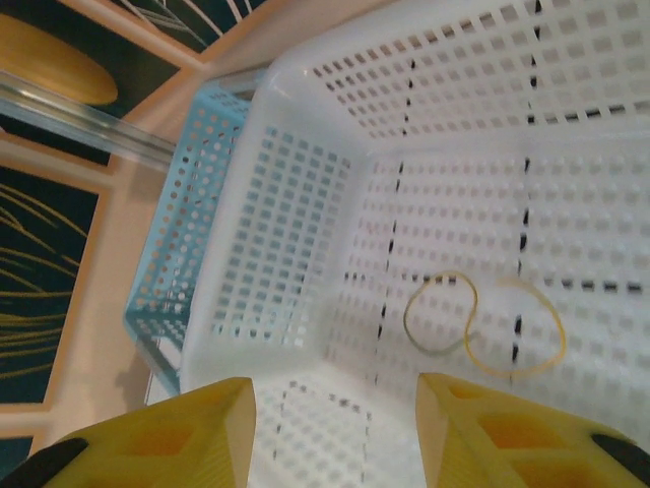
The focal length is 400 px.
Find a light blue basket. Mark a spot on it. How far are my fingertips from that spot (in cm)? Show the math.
Where the fingertips would meet: at (333, 396), depth: about 9.3 cm
Light blue basket: at (156, 314), depth: about 48.3 cm
Forward = object depth - fingertip depth = 48.3 - 9.3 = 39.0 cm
Right of the fingertips: about -20.5 cm
Down from the fingertips: about 4.6 cm
Straight-line distance = sqrt(forward^2 + right^2 + down^2) = sqrt(39.0^2 + (-20.5)^2 + 4.6^2) = 44.3 cm
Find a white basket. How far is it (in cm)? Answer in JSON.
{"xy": [468, 137], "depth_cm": 27.5}
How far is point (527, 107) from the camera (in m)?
0.232
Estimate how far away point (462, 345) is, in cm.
25.1
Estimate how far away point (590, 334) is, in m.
0.203
